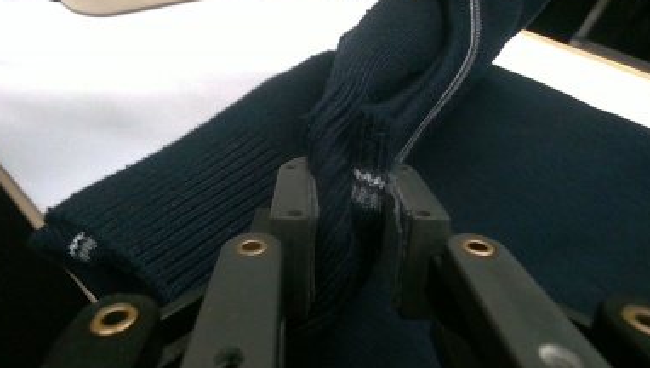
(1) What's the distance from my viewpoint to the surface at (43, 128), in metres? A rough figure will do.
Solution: 0.20 metres
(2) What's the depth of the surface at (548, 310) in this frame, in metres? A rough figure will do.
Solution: 0.06 metres
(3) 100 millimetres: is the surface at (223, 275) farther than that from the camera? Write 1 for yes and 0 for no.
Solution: 0
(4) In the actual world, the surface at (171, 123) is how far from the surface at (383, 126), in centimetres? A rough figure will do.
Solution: 16 centimetres
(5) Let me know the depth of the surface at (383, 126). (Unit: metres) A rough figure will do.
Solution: 0.11 metres
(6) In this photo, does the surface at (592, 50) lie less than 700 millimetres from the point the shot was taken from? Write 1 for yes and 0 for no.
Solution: 0
